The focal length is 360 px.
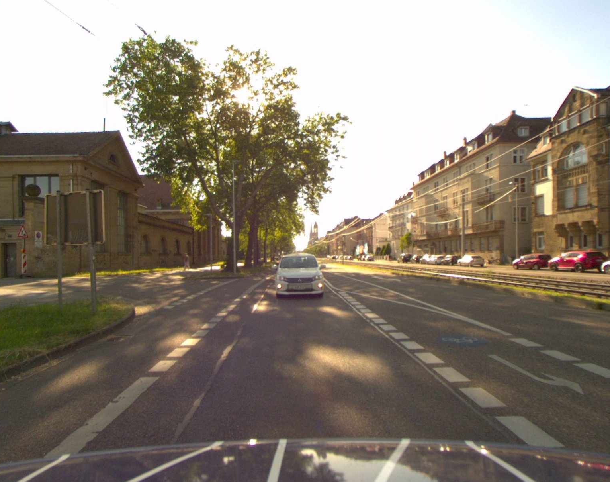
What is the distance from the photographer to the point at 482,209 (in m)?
51.7

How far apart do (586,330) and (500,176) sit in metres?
45.8

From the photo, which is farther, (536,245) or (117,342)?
(536,245)

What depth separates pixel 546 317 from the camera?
8.58m

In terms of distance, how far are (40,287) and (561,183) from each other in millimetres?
41795

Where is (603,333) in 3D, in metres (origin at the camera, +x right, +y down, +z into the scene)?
(5.46, 1.72, 6.96)

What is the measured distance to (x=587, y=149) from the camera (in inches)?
1295

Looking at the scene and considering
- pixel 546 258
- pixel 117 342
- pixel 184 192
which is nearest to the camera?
pixel 117 342

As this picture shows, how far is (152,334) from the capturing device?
751 cm

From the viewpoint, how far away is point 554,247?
37915 mm

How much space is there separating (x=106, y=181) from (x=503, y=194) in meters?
44.9

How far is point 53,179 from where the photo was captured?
94.7ft

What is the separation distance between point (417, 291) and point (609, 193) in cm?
2756

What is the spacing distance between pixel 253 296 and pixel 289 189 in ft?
77.1

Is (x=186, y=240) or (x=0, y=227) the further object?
(x=186, y=240)

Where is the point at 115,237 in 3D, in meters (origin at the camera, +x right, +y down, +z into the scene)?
(-15.27, -0.27, 28.25)

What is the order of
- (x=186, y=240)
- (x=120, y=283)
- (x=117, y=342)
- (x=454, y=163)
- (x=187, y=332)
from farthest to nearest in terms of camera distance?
(x=454, y=163) → (x=186, y=240) → (x=120, y=283) → (x=187, y=332) → (x=117, y=342)

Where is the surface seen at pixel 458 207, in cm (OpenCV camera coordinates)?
(2381, -505, 5868)

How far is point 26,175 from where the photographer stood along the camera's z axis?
23521 millimetres

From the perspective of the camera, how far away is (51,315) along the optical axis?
796 centimetres

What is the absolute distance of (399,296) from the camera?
12.7m

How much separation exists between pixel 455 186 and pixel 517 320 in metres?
55.9

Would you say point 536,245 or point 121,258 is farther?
point 536,245
